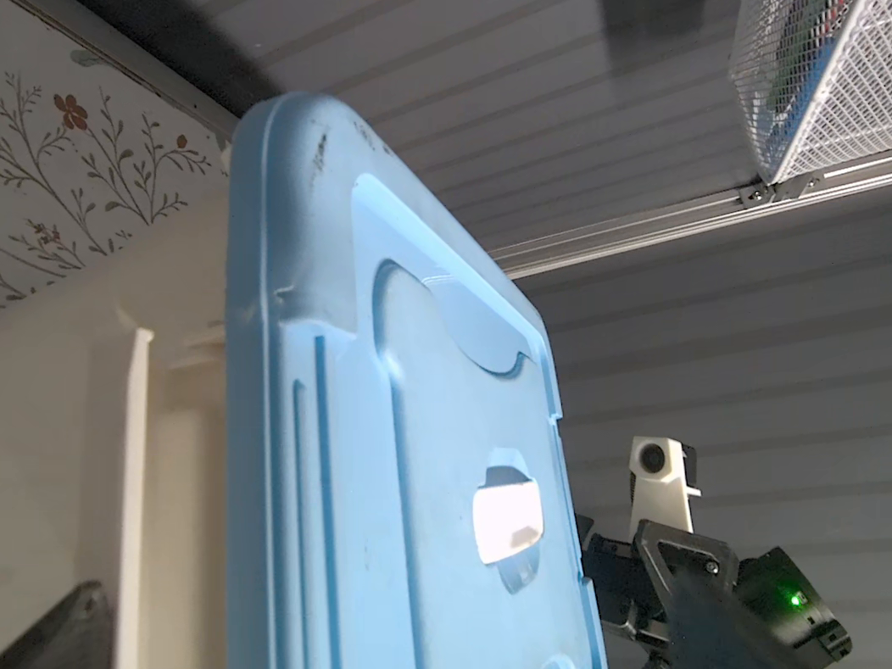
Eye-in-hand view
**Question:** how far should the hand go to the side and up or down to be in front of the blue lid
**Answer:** right: 0.8 cm / down: 6.6 cm

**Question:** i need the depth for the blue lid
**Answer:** 15.4 cm

